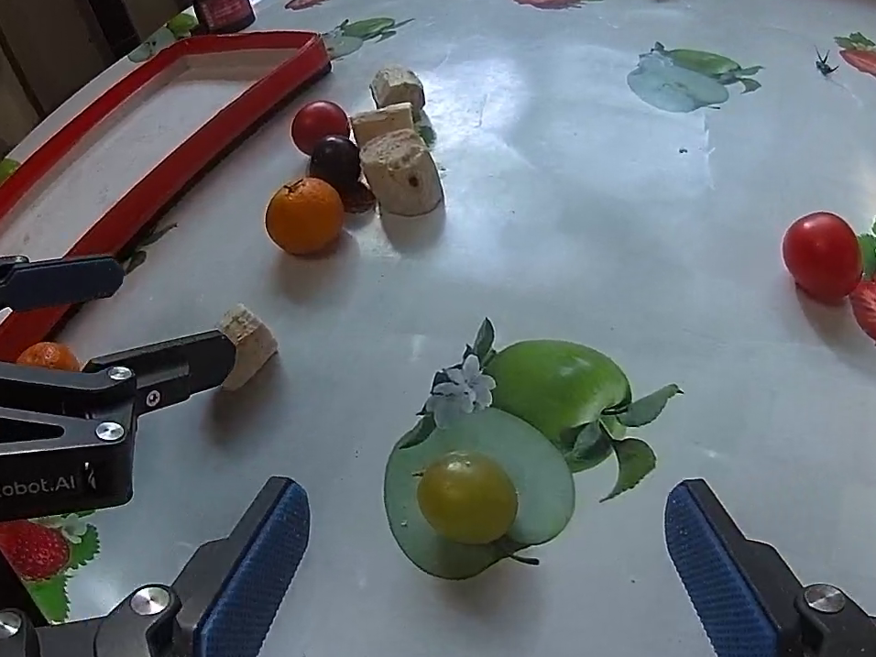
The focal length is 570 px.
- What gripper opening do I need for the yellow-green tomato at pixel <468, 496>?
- 2.6 centimeters
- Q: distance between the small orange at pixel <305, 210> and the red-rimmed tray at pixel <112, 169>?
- 23.7 centimeters
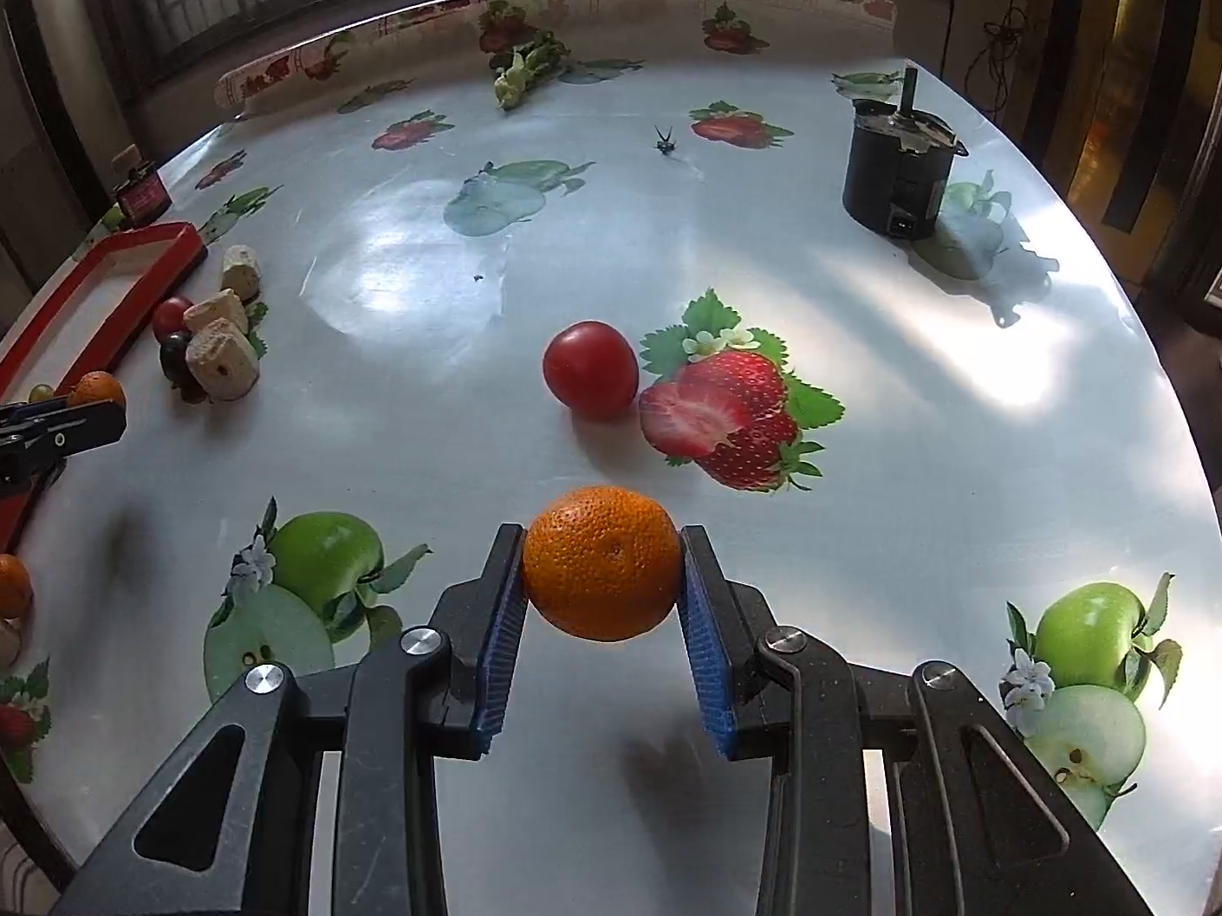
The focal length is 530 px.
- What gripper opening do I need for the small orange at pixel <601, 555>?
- 3.2 centimeters
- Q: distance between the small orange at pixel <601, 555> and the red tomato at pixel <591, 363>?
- 8.4 centimeters
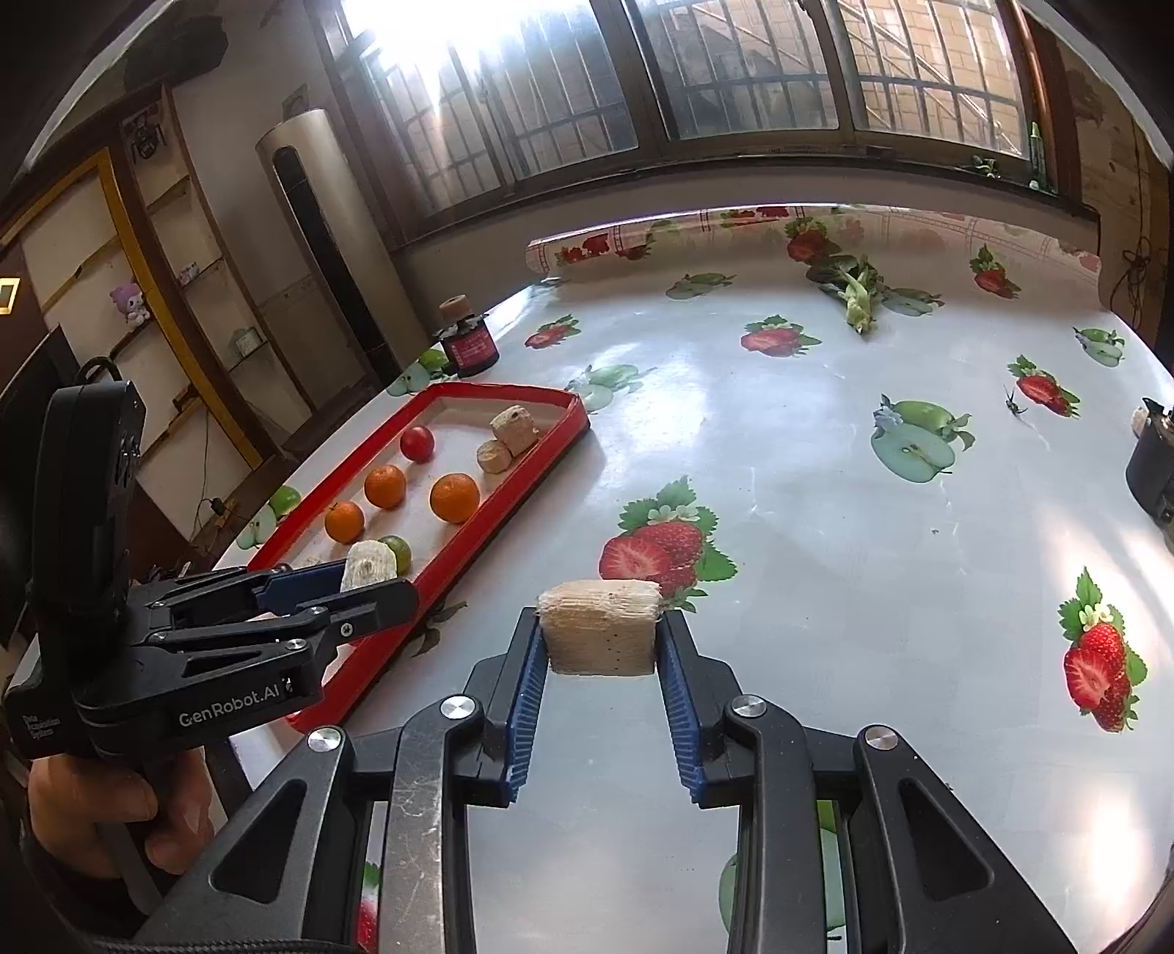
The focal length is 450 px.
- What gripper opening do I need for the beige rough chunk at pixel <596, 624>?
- 2.8 centimeters
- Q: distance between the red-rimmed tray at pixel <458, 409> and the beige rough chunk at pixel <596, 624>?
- 37.8 centimeters
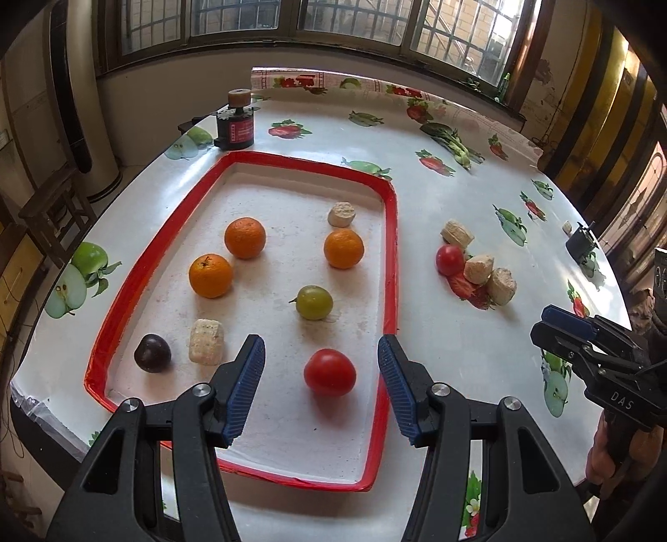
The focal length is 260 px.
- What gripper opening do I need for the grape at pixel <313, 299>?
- 2.7 centimeters
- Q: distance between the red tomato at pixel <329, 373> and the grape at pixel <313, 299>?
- 5.6 centimeters
